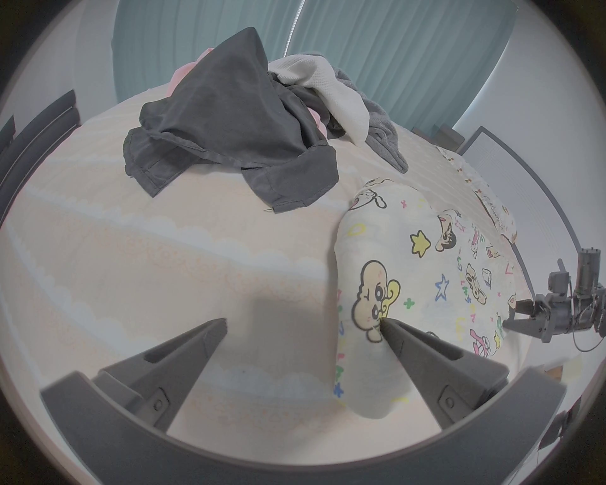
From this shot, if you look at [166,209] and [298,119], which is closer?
[166,209]

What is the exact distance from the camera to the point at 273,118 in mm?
130

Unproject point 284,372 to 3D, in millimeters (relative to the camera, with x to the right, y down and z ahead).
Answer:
(-9, 70, 74)

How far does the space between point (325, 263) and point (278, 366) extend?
0.074 meters

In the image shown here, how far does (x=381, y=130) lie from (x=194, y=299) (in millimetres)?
415

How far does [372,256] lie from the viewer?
0.095m

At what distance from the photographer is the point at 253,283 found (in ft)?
0.316

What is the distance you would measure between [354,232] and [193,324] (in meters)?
0.111

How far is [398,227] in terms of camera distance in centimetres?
10.9

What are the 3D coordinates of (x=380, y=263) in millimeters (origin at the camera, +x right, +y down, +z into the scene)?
(48, 13, 95)

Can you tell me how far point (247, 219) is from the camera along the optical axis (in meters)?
0.120

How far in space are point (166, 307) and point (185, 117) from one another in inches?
5.18

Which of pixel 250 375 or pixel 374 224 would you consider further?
pixel 374 224

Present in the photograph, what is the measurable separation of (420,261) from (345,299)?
0.230 feet

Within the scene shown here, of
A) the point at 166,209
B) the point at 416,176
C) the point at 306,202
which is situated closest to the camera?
the point at 166,209

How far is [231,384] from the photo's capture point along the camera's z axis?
63 millimetres

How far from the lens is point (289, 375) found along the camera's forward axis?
0.073 metres

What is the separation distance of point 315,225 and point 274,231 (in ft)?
0.119

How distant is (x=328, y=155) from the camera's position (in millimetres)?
182

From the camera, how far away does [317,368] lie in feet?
0.259

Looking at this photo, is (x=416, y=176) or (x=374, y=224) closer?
(x=374, y=224)

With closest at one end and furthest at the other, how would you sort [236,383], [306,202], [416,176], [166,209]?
[236,383] < [166,209] < [306,202] < [416,176]

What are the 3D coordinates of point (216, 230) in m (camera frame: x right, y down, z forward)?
(-0.060, -0.009, 0.108)
